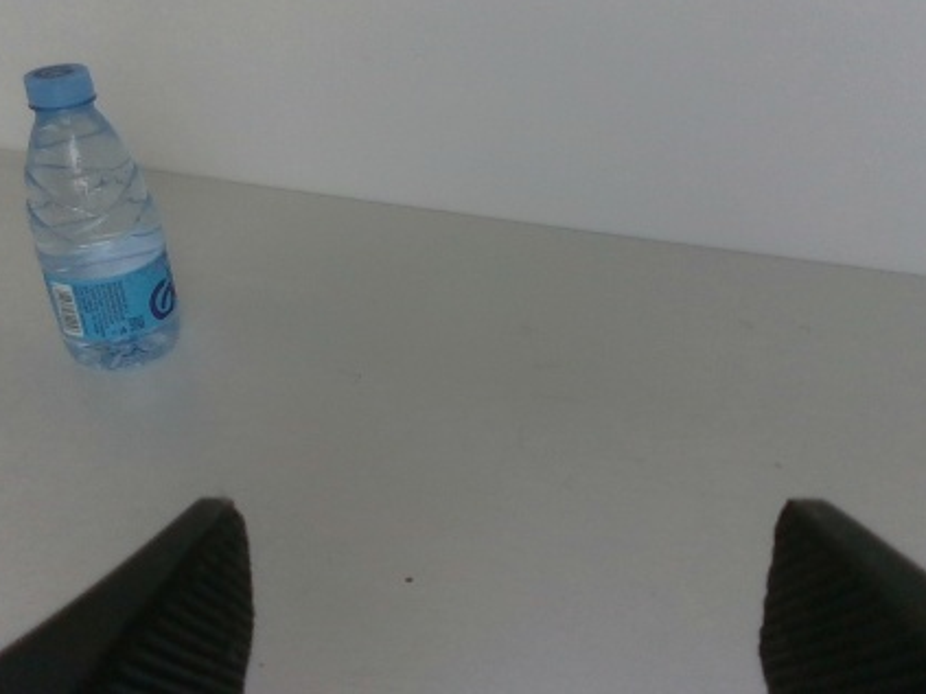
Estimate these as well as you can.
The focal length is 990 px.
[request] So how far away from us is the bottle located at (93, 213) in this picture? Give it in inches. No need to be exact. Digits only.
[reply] 20
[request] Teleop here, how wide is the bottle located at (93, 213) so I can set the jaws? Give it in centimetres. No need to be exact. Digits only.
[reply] 6
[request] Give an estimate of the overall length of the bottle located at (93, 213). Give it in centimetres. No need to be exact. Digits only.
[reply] 17
